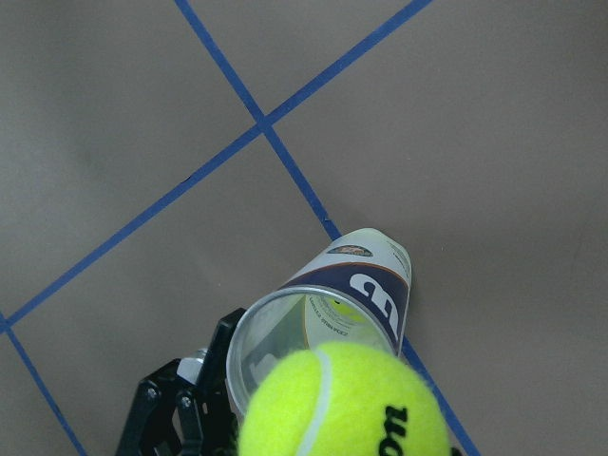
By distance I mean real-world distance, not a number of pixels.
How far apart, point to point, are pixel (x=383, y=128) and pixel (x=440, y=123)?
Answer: 46 mm.
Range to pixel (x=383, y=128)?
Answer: 370 mm.
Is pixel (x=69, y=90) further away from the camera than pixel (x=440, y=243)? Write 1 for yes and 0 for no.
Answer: 1
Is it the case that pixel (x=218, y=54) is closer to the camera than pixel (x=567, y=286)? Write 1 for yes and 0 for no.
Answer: 0
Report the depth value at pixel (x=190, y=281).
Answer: 440 mm.
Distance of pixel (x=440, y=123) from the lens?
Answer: 357 mm.
